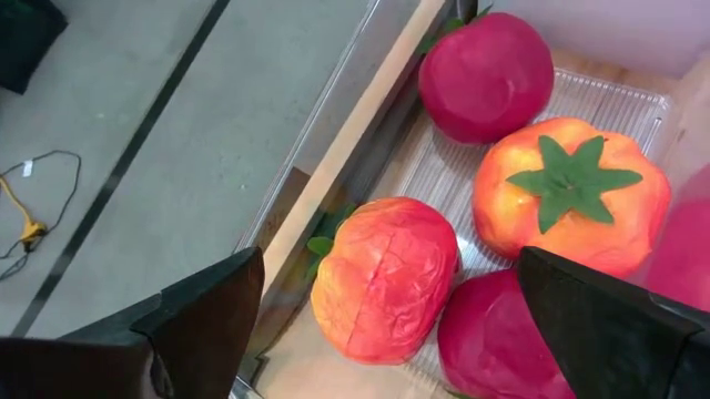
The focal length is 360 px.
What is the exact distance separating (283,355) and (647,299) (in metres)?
0.205

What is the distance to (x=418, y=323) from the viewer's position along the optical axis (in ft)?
0.491

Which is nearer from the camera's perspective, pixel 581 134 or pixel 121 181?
pixel 581 134

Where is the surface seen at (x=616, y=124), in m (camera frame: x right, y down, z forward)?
(0.148, -0.046, 0.205)

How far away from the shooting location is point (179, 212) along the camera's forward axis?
1.329 m

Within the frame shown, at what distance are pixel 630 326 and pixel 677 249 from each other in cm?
13.4

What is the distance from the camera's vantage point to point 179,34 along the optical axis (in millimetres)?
1533

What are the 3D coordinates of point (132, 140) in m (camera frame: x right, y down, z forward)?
(-0.936, -0.263, 1.475)

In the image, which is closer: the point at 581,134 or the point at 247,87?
the point at 581,134

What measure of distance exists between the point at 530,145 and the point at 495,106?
0.030 metres

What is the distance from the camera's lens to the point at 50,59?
1747 millimetres

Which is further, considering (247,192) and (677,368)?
(247,192)

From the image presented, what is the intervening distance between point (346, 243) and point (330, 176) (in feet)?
0.247

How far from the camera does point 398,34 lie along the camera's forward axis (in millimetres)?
220

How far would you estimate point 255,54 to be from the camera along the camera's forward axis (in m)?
1.388

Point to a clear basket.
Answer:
(621,93)

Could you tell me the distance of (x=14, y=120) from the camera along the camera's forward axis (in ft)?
5.651

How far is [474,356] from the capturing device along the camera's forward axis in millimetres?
142
